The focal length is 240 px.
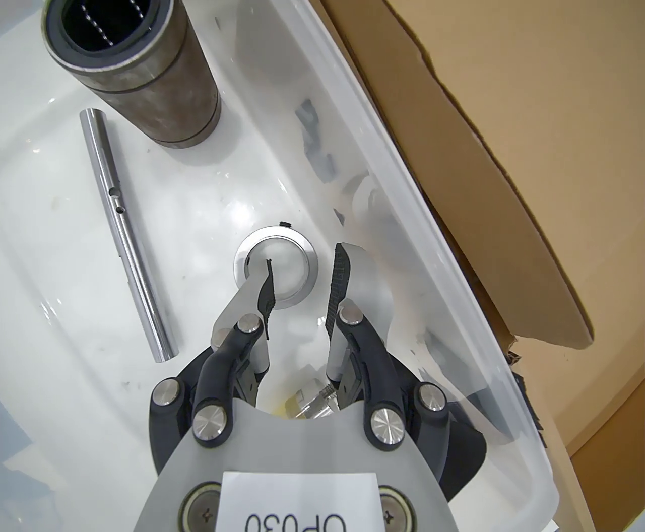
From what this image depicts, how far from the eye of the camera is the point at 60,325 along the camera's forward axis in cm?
15.0

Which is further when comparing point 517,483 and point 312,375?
point 312,375

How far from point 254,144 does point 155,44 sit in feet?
0.24

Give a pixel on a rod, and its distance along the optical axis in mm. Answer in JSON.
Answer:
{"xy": [127, 236], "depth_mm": 145}

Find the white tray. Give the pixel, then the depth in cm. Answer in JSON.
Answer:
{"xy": [403, 281], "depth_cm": 9.0}

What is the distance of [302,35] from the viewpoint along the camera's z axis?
0.198ft

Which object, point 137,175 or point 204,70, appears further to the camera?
point 137,175

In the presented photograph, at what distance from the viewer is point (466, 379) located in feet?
0.28

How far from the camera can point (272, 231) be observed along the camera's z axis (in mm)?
152

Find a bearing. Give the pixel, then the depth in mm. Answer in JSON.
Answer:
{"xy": [151, 85], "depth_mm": 92}

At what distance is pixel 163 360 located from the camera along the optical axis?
148mm

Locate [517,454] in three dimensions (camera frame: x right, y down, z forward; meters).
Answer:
(0.075, 0.066, 0.077)

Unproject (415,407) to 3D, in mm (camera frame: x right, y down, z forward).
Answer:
(31, 41, 67)

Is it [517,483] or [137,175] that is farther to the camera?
[137,175]

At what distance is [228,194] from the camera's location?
0.15m

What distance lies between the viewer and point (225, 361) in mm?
76

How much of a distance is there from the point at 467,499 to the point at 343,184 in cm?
26.8

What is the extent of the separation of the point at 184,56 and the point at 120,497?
0.27 meters

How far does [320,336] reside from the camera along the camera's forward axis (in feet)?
0.53

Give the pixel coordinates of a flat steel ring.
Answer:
(282, 234)

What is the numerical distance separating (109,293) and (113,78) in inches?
4.79
